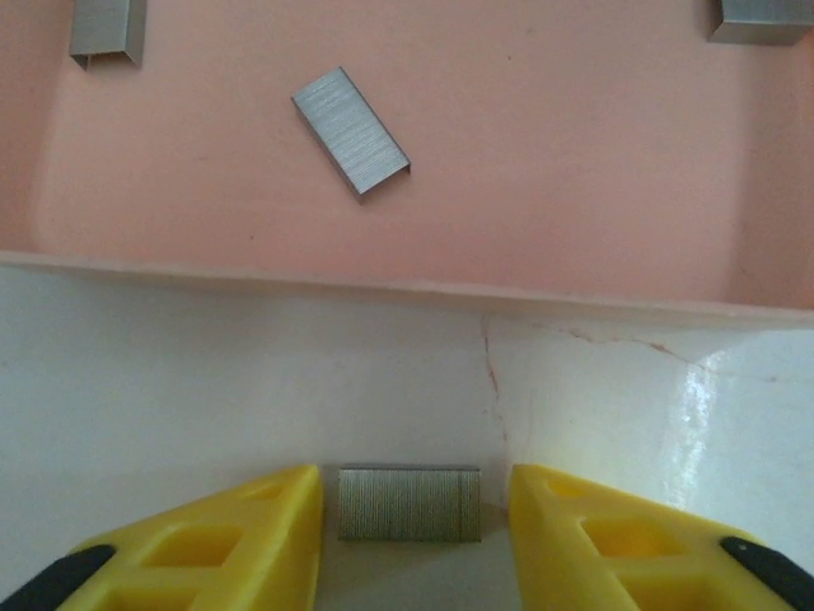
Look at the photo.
[request] If the hand keeps moving straight where it points, how far until the fingertips are level with the pink tray @ x=606, y=155? In centimetres, please. Tell me briefly.
[reply] Close to 4.2 centimetres.
[request] What lateral offset separates the pink tray @ x=606, y=155 from the gripper's fingertips? In centimetres, please. Tell me briefly.
[reply] Close to 4.1 centimetres to the right.
